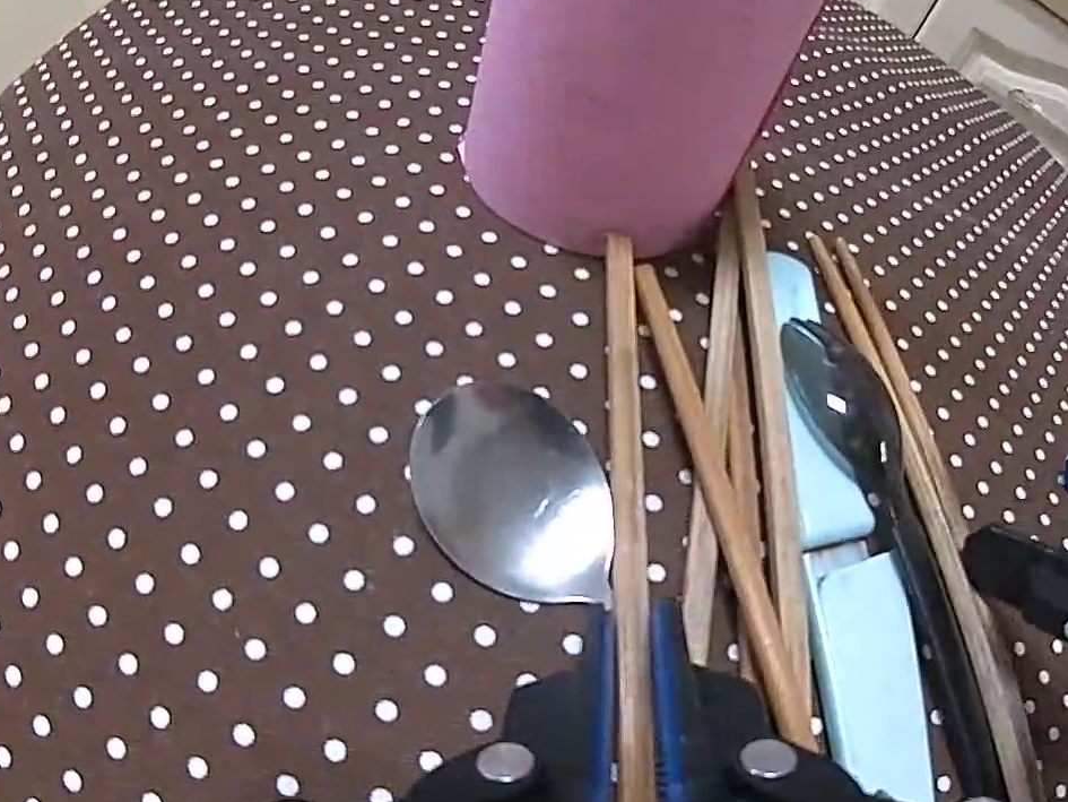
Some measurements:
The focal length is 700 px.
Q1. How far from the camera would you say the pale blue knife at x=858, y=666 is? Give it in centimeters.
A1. 14 centimeters.

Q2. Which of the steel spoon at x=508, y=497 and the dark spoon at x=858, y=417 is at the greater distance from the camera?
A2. The dark spoon.

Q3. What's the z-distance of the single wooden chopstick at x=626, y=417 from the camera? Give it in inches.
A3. 6 inches.

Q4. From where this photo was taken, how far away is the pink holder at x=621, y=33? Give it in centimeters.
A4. 13 centimeters.

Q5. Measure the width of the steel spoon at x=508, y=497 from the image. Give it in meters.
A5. 0.04 meters.

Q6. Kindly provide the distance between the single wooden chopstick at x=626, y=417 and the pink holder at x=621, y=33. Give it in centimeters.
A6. 8 centimeters.

